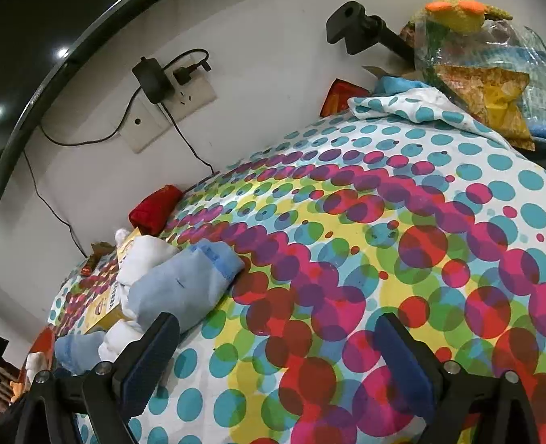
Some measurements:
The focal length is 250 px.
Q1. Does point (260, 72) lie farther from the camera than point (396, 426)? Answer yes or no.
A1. yes

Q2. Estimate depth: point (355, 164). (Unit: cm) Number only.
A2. 23.8

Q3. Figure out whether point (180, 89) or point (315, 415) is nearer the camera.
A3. point (315, 415)

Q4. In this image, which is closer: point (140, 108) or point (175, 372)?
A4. point (175, 372)

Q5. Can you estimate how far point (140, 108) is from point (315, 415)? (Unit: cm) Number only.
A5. 44.1

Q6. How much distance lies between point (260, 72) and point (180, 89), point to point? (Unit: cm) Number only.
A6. 12.7

